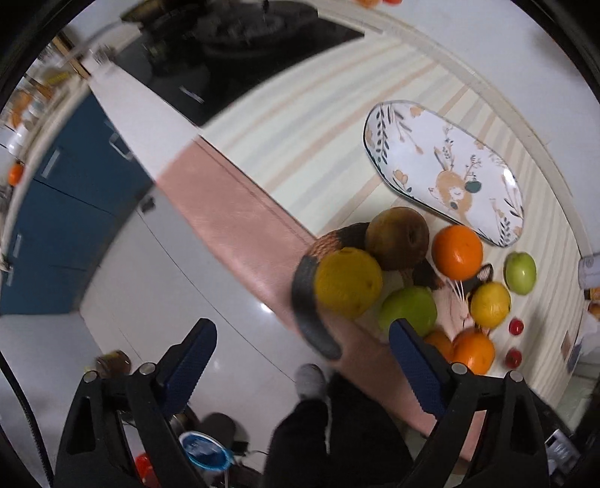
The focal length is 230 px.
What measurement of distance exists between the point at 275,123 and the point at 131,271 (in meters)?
1.209

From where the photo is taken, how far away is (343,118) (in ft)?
0.876

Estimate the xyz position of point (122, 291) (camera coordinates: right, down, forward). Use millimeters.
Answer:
(-1019, 205, 1006)

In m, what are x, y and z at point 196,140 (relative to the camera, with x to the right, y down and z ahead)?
(-0.145, -0.158, 0.264)

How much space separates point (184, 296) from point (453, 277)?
1097mm

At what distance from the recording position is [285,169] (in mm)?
257

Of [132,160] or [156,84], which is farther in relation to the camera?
[132,160]

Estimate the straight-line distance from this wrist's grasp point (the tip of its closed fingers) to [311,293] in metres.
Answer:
0.108

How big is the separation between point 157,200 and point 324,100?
3.793 feet

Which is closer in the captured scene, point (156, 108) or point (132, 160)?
point (156, 108)

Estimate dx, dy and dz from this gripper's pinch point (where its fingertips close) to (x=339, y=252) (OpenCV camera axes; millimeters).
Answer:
(33, -38, 69)

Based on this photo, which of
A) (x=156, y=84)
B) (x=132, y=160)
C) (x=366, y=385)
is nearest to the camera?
(x=366, y=385)

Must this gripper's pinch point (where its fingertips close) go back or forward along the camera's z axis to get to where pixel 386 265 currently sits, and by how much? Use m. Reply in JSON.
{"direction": "forward", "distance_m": 0.076}

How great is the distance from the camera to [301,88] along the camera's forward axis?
27.5cm

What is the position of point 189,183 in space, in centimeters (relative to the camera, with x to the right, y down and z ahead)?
(-14.2, -9.1, 25.6)

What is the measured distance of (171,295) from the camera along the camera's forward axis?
1.005 m

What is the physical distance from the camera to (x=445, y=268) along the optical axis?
0.213m

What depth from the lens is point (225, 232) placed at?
0.247 meters

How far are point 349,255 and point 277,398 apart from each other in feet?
3.381

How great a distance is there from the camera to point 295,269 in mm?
241

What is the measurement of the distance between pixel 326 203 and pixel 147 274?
1.154 m

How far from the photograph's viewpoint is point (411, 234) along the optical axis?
190 millimetres

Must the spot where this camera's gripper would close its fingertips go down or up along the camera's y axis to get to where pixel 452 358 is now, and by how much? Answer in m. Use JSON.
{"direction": "down", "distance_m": 0.083}

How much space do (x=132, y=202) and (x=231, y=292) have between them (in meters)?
0.777

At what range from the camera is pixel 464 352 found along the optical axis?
19.4cm

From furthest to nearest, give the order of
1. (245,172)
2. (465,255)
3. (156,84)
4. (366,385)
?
(156,84) → (245,172) → (366,385) → (465,255)

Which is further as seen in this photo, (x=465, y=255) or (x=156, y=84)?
(x=156, y=84)
